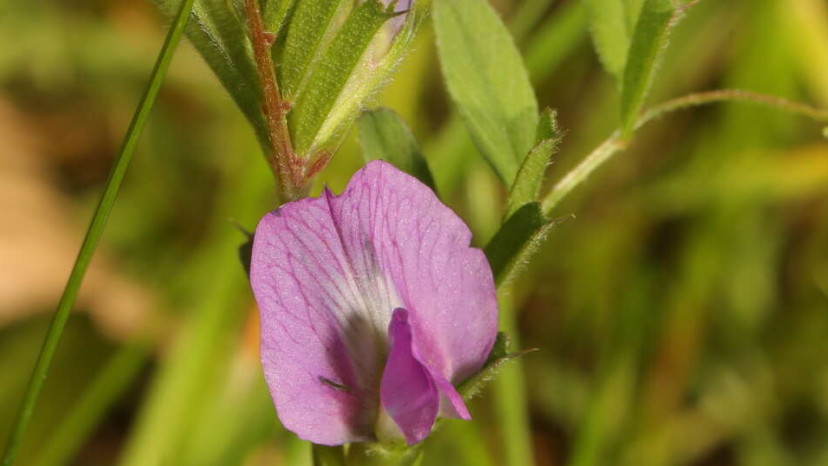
**Grasp planning: width of the veined petal at (370, 307)?**
approximately 1.5 cm

**What is the distance between the camera and the veined petal at (370, 307)?**
approximately 15.6 cm

